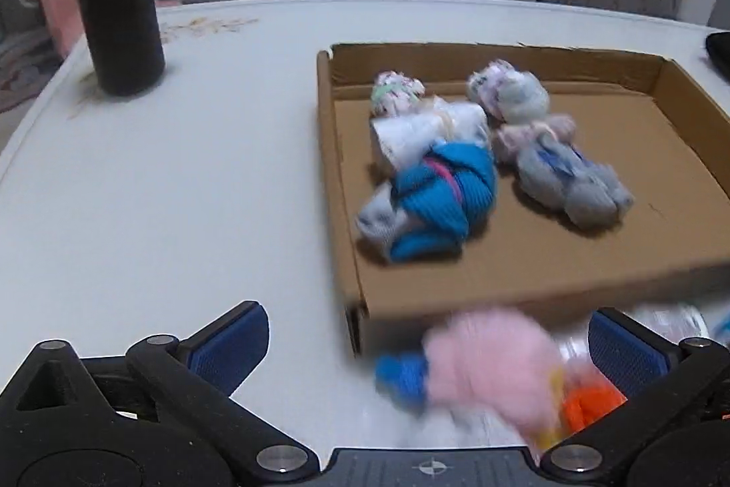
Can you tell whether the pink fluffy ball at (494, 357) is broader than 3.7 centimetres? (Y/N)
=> Y
